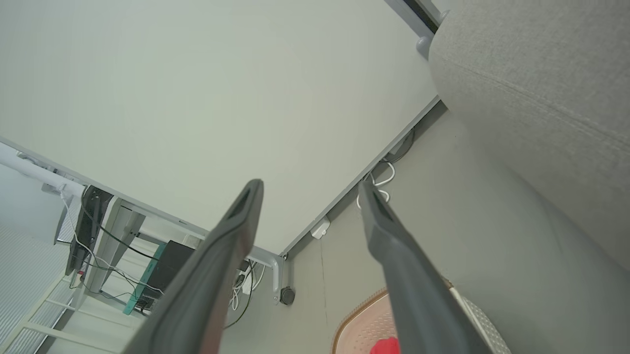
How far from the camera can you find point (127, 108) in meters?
0.67

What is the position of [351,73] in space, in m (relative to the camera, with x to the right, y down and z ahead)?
(0.107, -0.281, 0.668)

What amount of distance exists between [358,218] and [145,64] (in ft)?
2.58

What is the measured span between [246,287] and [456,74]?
1386 mm

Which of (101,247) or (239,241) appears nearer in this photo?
(239,241)

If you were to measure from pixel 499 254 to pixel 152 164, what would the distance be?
958 millimetres

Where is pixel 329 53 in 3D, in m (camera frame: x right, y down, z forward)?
(0.042, -0.322, 0.634)

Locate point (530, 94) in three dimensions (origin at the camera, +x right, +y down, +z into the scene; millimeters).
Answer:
(193, -71, 205)

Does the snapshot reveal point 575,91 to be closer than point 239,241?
No

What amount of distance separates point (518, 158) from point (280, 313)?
3.243ft

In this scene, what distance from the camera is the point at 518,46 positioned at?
0.728ft

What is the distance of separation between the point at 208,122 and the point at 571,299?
34.25 inches

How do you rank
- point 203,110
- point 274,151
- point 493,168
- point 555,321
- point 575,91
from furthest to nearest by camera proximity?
point 274,151, point 203,110, point 493,168, point 555,321, point 575,91

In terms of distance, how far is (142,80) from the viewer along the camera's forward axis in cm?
62.9

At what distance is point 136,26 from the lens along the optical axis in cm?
56.1

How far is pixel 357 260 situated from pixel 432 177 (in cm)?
34.5

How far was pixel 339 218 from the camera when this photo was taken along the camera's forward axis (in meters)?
0.97

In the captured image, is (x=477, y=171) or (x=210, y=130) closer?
(x=477, y=171)

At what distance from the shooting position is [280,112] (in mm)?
712

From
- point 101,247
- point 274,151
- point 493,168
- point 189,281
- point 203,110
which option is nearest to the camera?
point 189,281

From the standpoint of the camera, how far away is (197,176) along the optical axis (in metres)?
0.81

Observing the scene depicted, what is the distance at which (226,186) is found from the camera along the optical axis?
84.1 cm

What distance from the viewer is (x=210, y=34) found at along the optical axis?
588mm
